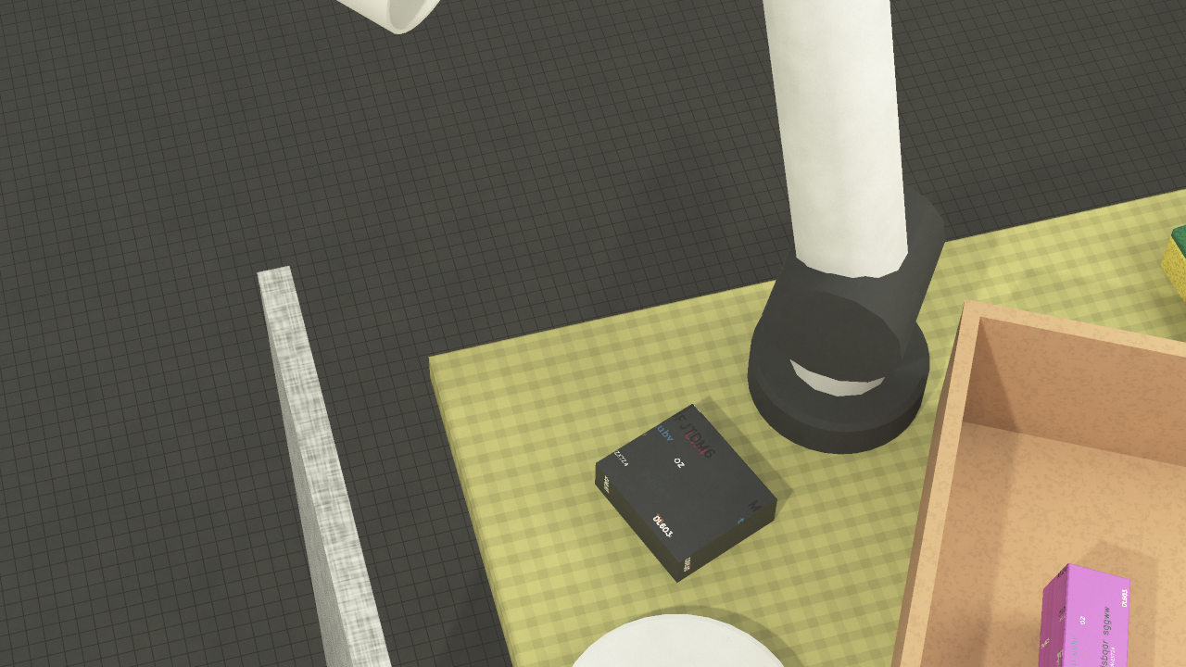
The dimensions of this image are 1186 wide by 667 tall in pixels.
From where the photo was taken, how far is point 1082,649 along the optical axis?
134.4 cm

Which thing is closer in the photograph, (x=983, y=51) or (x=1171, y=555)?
(x=1171, y=555)

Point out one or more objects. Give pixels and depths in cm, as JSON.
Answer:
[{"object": "box", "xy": [685, 492], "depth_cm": 144.0}]

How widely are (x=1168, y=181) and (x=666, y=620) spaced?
4.659 feet

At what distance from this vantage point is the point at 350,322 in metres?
2.51

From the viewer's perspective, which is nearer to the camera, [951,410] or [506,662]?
[951,410]

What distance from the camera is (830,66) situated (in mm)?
1230

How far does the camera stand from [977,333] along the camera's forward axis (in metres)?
1.42

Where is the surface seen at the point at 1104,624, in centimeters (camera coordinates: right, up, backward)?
(29.7, -16.9, -135.5)

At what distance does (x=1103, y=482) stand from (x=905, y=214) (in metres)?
0.23

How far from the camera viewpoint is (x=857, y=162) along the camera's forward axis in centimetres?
129.3

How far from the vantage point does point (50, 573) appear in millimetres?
2333

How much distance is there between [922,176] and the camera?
103.64 inches

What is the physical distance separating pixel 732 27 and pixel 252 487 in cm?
81.3

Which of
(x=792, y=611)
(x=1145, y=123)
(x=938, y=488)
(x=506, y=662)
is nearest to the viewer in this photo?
(x=938, y=488)

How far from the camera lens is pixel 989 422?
4.907 ft

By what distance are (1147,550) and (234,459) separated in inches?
47.10

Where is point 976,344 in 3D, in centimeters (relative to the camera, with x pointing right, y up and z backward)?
(23.4, -0.7, -142.9)
